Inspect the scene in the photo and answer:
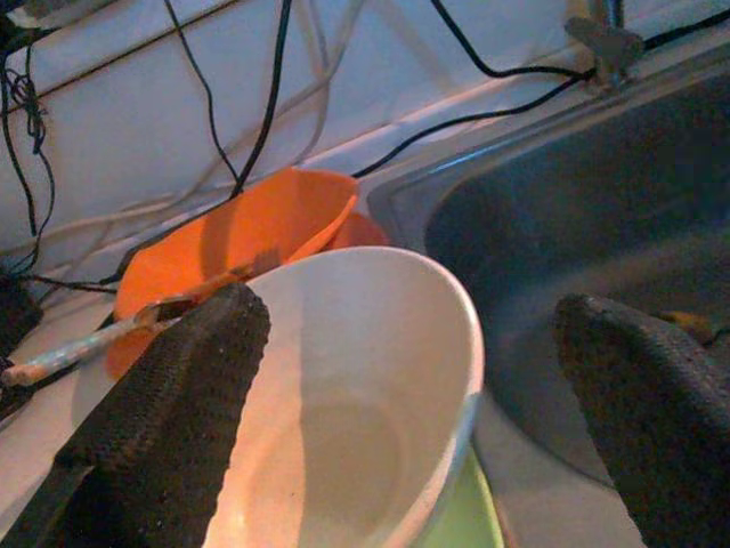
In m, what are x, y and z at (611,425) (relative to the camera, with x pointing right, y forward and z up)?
(0.043, 0.081, -0.026)

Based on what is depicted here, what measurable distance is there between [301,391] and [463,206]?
0.26m

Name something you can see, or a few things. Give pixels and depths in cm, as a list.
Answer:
- white ceramic bowl (355,400): 21.7 cm

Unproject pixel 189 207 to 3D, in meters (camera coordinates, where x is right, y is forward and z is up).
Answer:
(-0.196, 0.502, 0.076)

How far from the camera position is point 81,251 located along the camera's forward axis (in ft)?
1.73

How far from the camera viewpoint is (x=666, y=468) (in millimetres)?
67

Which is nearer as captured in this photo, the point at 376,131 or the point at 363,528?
the point at 363,528

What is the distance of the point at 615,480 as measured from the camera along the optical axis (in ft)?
0.26

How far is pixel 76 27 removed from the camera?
40.4cm

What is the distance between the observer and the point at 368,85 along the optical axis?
1.549ft

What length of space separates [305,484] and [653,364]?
168mm

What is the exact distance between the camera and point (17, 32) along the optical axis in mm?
400

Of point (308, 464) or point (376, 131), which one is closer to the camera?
point (308, 464)

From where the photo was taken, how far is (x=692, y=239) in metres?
0.48

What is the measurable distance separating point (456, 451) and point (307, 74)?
42.7 centimetres

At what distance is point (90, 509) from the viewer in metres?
0.05

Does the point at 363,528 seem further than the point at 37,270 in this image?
No

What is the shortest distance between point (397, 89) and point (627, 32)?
21.3 centimetres
